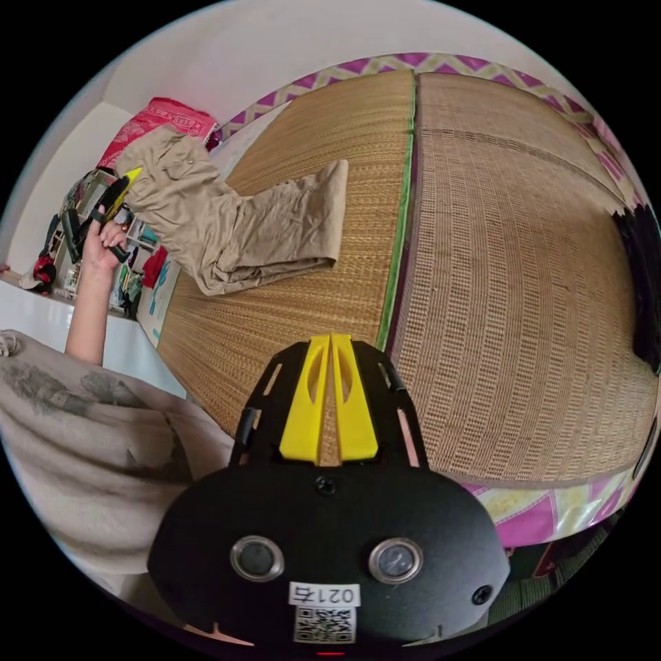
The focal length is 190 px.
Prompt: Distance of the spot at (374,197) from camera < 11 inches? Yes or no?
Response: no

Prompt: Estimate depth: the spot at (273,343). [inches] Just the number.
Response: 19

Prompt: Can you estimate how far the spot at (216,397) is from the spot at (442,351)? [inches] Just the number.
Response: 25

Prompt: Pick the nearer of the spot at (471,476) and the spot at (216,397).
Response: spot at (471,476)

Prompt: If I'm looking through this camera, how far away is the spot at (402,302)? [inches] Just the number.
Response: 14

